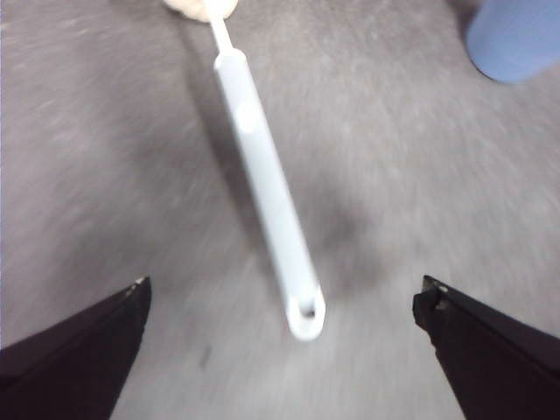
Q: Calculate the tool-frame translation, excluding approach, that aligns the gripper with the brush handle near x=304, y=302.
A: right 1.0 cm, down 5.2 cm
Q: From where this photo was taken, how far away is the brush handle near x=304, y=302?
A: 21.9 cm
